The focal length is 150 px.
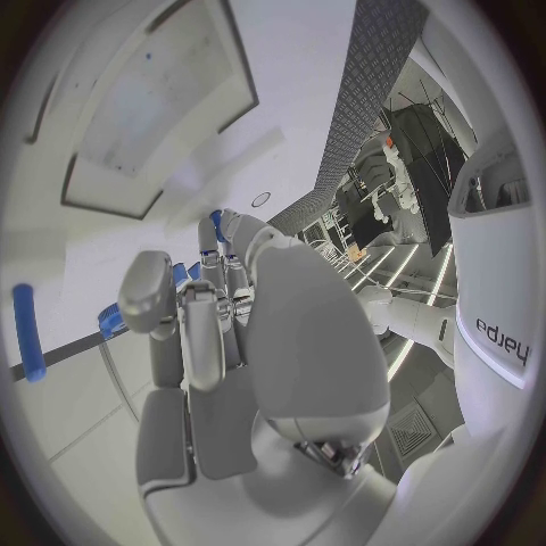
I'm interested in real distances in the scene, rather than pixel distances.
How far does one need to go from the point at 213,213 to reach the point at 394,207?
98.50 inches

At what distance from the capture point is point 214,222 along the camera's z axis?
0.127 m

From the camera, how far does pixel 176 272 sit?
0.157m

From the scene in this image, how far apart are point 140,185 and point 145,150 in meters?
0.016

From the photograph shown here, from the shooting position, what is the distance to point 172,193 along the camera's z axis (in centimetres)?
7.0

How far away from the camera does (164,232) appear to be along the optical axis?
9.7cm

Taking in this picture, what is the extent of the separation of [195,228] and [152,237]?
37 mm

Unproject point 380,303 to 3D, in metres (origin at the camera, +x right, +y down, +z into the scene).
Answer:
(0.316, 0.069, 0.362)

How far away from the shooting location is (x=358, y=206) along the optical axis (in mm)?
2235

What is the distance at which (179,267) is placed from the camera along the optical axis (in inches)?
6.24

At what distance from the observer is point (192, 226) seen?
0.117m

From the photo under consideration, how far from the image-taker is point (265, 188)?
0.449ft

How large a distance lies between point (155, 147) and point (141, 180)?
14 mm

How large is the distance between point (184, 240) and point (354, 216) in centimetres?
281.6

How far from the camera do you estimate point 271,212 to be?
0.211 m

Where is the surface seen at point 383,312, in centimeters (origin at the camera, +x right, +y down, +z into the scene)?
(32.7, 9.0, 35.7)

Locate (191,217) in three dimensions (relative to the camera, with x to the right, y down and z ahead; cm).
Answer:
(-5.8, -3.3, 10.5)
